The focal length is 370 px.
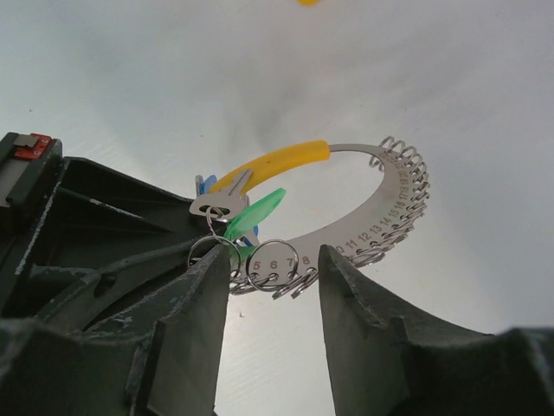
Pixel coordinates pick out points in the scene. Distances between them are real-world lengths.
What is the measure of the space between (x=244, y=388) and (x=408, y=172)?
0.232m

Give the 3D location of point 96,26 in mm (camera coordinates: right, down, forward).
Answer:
(-120, -120, 244)

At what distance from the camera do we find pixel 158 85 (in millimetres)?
255

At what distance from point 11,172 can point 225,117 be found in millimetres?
157

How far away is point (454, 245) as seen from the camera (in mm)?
296

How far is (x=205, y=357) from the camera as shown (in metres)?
0.093

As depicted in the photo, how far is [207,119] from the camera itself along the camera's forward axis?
0.263 m

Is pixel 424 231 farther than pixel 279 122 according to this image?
Yes

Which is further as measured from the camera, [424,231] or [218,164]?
[424,231]

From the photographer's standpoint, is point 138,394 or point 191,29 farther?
point 191,29

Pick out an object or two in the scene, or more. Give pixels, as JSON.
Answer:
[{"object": "keyring", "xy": [357, 234]}]

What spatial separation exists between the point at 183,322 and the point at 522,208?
0.304 m

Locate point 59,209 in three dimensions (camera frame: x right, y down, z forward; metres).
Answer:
(-0.082, 0.000, 0.139)

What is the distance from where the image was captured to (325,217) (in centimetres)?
28.4

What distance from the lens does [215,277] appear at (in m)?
0.111

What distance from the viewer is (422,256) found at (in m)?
0.296

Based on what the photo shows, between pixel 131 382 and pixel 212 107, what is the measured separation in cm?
23.1

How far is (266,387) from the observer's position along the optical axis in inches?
12.48
